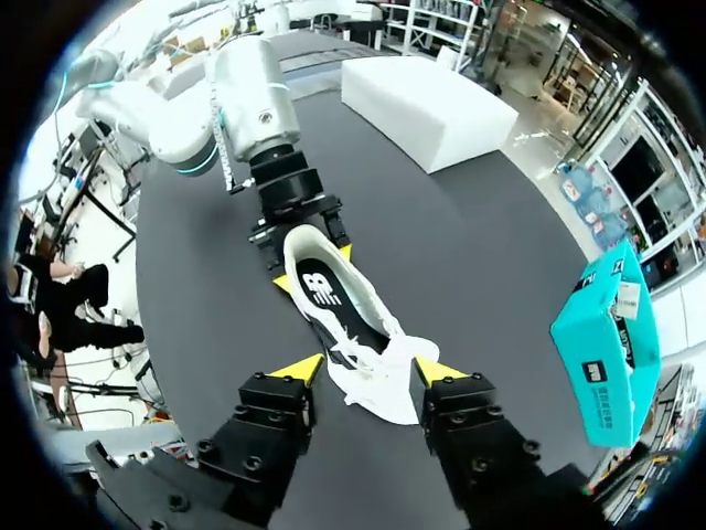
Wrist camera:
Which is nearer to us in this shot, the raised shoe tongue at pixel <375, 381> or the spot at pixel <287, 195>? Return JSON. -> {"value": "spot at pixel <287, 195>"}
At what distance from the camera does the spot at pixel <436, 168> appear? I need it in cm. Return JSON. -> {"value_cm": 44.5}
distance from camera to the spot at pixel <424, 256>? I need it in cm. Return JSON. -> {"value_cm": 38.2}
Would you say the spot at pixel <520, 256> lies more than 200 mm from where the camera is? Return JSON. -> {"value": true}
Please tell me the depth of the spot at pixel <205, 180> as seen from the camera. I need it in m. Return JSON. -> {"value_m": 0.414}
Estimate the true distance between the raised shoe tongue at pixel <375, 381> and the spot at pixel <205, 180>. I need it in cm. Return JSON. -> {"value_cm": 54.7}
